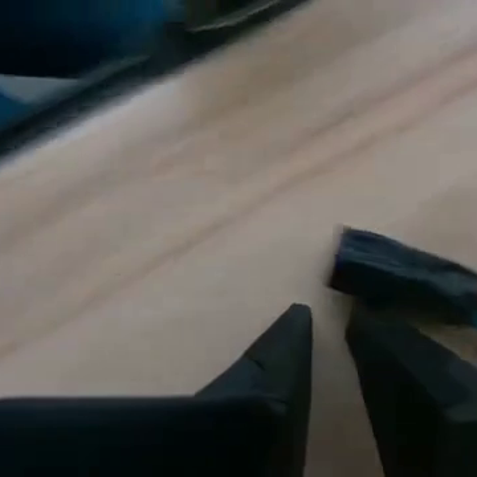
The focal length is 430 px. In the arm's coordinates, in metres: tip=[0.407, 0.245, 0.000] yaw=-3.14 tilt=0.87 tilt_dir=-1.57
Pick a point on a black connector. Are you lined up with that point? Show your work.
Black connector: pixel (396, 276)
Spot straight below the gripper: (332, 317)
Error right in the image ≈ 0.015 m
Error up in the image ≈ 0.007 m
Image right, in the arm's axes = (cos(yaw), sin(yaw)) = (cos(-3.14), sin(-3.14)) = (-1.000, -0.002)
Image up, in the arm's axes = (-sin(yaw), cos(yaw)) = (0.002, -1.000)
Move = error right × image right + error up × image up = 0.015 × (-1.000, -0.002) + 0.007 × (0.002, -1.000) = (-0.015, -0.007) m
New position = tip + move = (0.407, 0.245) + (-0.015, -0.007) = (0.392, 0.238) m
Length of the move = √((-0.015)² + (-0.007)²) = 0.017 m
Lined up (within 0.02 m)? 0.017 < 0.02, so yes
